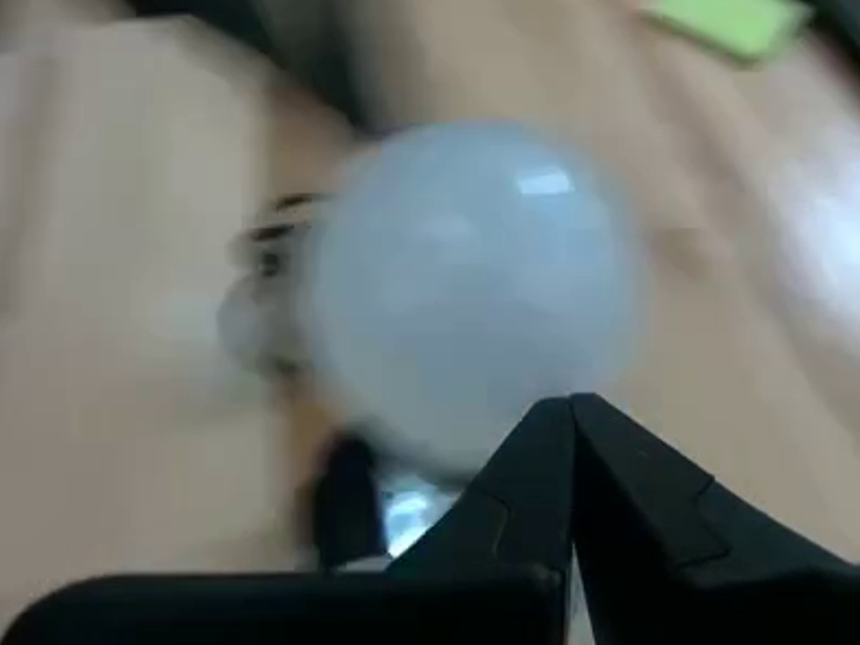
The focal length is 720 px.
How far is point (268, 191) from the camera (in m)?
0.315
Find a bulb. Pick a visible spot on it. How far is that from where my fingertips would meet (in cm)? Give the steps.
Where the fingertips would meet: at (592, 433), depth ≈ 10.9 cm
Bulb: at (468, 288), depth ≈ 12.5 cm
Ahead = object depth - fingertip depth = 12.5 - 10.9 = 1.6 cm
Right of the fingertips ≈ -2.0 cm
Down from the fingertips ≈ -2.2 cm
Total distance = √(ahead² + right² + down²) = √(1.6² + (-2.0)² + (-2.2)²) = 3.4 cm
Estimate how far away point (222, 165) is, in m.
0.322
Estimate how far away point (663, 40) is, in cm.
41.7
